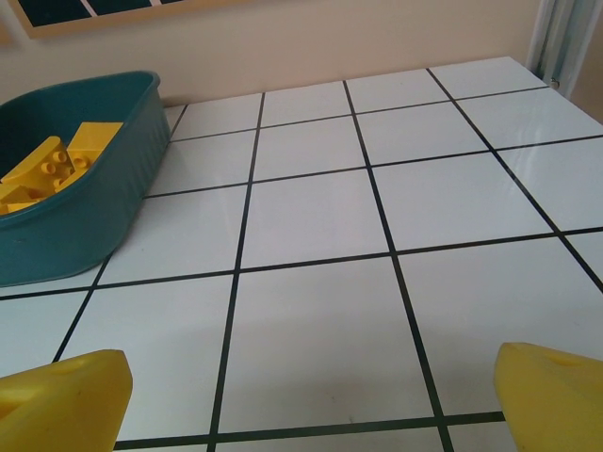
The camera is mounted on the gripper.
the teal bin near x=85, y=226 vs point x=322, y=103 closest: teal bin near x=85, y=226
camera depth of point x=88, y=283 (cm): 25.2
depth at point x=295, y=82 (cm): 45.3
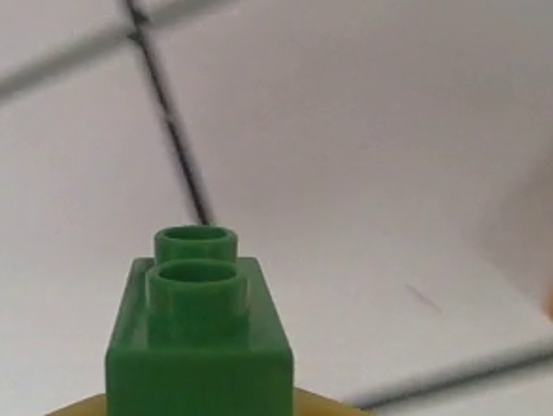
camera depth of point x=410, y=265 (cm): 16.7
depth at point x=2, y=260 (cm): 18.5
